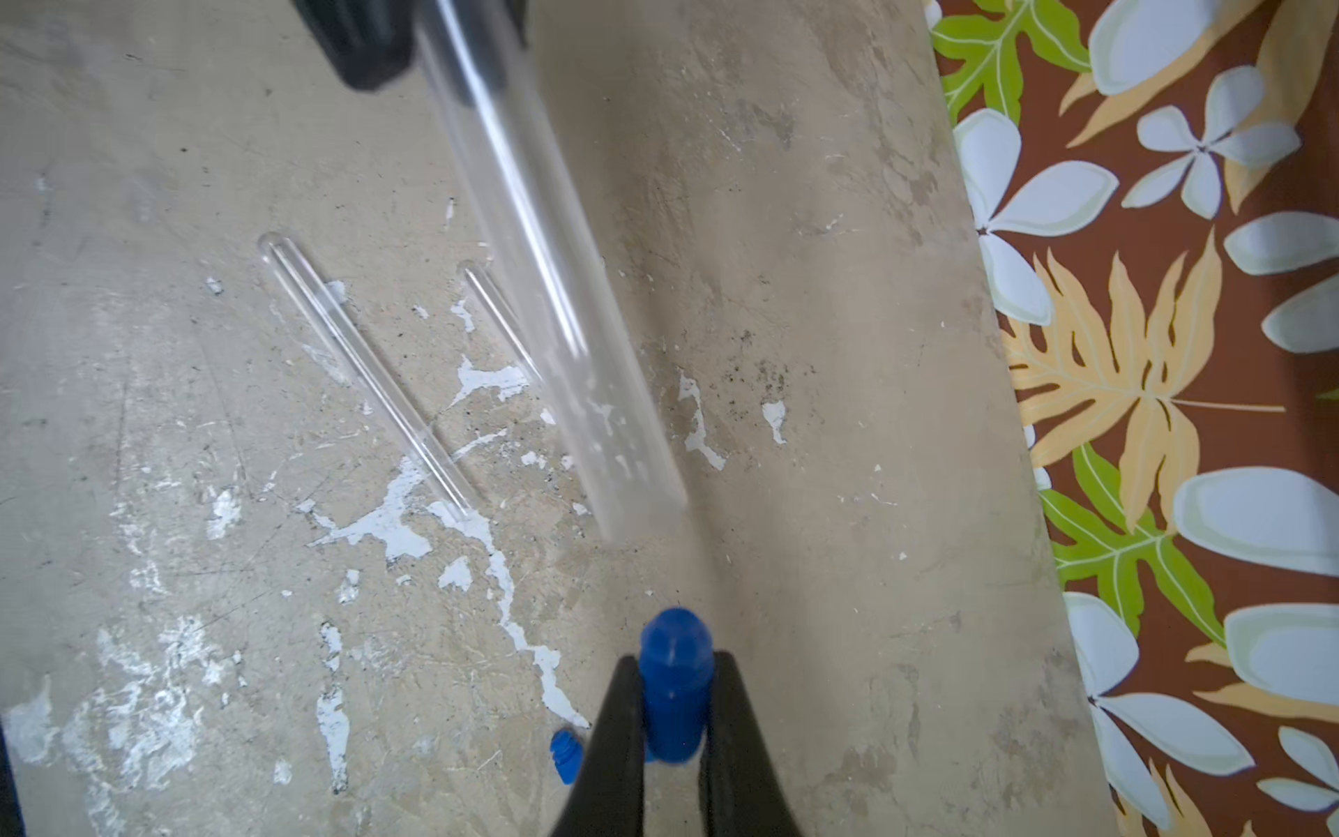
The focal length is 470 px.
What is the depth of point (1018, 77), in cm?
47.4
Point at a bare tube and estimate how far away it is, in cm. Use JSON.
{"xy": [281, 254], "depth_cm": 21.4}
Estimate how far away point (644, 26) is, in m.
0.329
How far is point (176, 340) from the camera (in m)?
0.200
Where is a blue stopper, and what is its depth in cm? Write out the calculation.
Position in the image: (676, 664)
Endpoints: (643, 688), (711, 682)
Size in the image = sqrt((711 - 643)**2 + (688 - 682)**2) = 68 px
True size ~ 1.2 cm
Depth = focal length * true size / size in the image = 470 * 1.2 / 68 = 8.3 cm
